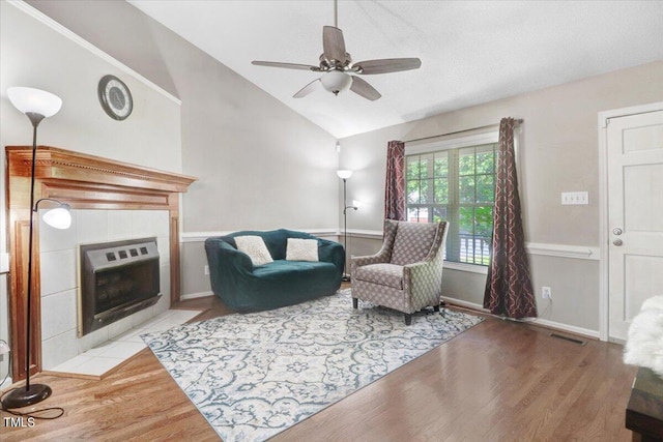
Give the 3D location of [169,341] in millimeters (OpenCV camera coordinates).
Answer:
(-1410, 1045, 2750)

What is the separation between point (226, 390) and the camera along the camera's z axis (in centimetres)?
200

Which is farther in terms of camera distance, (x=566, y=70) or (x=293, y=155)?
(x=293, y=155)

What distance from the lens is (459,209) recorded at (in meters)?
3.91

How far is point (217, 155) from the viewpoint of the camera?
13.9 ft

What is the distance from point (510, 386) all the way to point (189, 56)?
15.4ft

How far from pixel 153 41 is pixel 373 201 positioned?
3.45m

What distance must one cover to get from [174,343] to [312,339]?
1.18 meters

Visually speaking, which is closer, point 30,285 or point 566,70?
point 30,285

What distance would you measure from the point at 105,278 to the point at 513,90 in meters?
4.21

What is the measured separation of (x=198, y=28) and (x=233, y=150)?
4.78 feet

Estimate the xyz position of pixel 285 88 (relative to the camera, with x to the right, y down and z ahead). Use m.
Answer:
(-0.64, -1.84, 4.40)

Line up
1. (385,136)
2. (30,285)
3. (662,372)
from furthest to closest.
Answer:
1. (385,136)
2. (30,285)
3. (662,372)

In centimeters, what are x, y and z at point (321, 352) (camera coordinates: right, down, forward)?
(-8, 105, 253)

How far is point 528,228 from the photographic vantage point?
3.22 m

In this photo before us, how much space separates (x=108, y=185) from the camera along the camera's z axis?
2705 millimetres

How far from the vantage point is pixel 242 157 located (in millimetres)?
4469

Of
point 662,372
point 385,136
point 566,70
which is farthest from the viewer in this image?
point 385,136

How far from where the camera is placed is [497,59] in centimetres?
287

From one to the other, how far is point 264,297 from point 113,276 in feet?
4.63

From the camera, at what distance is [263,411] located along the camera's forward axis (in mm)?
1792

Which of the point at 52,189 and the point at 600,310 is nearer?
the point at 52,189

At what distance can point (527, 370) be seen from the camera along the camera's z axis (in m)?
2.25
